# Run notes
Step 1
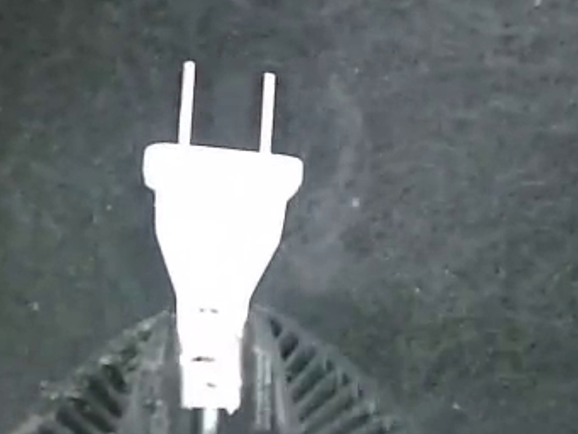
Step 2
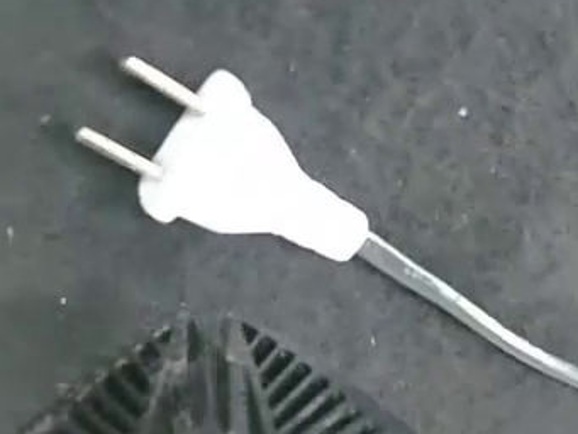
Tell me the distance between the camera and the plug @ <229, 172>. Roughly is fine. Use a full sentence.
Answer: The estimated depth of the plug @ <229, 172> from the camera is 13 centimeters.
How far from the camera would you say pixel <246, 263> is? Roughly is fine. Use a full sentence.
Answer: The distance between the camera and pixel <246, 263> comes out to 14 centimeters.
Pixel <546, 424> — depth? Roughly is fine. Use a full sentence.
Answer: The photo places pixel <546, 424> at a depth of 20 centimeters.
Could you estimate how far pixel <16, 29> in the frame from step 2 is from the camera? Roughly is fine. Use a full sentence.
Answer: Pixel <16, 29> in the frame from step 2 is at a depth of 11 centimeters.
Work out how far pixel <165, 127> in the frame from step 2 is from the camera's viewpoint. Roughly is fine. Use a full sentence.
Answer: Along the camera's viewing axis, pixel <165, 127> in the frame from step 2 is 12 centimeters out.
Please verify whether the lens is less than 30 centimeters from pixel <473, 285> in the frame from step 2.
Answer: yes
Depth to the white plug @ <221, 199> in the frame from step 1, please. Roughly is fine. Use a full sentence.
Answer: Looking through the camera, the white plug @ <221, 199> in the frame from step 1 is about 13 centimeters away.
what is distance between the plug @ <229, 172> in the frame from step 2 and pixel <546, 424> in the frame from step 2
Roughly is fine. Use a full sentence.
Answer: The distance from the plug @ <229, 172> in the frame from step 2 to pixel <546, 424> in the frame from step 2 is 12 centimeters.
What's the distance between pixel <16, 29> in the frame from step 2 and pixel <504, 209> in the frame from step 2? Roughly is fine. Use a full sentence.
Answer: The distance of pixel <16, 29> in the frame from step 2 from pixel <504, 209> in the frame from step 2 is about 10 centimeters.
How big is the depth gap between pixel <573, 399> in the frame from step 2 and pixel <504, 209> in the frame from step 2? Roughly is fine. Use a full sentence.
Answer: The front-to-back separation from pixel <504, 209> in the frame from step 2 back to pixel <573, 399> in the frame from step 2 is 4 centimeters.
